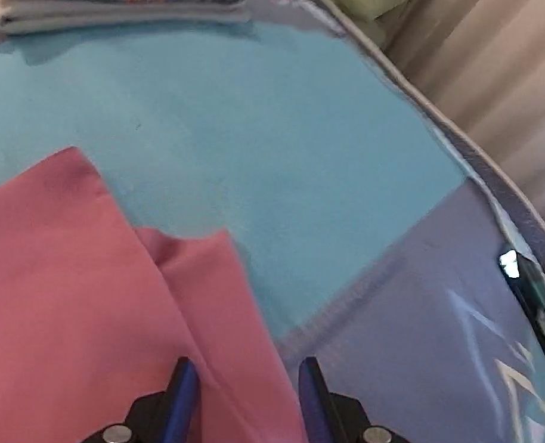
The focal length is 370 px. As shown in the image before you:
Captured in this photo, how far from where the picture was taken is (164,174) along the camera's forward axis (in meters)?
0.17

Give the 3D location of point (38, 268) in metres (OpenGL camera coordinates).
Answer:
(-0.086, -0.015, -0.114)

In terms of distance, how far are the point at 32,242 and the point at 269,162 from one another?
12.9cm

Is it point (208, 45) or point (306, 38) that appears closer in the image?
point (208, 45)

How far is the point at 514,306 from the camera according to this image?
1.006 ft

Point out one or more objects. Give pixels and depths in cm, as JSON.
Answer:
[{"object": "pink garment", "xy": [17, 349], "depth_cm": 9.5}, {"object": "bed cover", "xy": [220, 134], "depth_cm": 19.9}]

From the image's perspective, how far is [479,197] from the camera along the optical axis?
41.6 cm

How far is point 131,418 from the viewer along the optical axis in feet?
0.24

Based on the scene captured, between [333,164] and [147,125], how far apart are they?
115 mm

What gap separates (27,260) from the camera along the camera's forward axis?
11.4cm

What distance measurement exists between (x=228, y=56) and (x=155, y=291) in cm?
19.8

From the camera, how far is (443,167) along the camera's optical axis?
39.1 cm

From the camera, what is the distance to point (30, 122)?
156mm

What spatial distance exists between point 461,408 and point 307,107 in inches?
8.82

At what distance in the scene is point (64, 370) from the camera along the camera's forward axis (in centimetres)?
9.7

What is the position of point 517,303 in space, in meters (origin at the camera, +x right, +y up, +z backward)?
(0.263, -0.076, -0.321)

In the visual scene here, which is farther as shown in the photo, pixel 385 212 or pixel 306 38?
pixel 306 38

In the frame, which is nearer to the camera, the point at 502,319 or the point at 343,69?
the point at 502,319
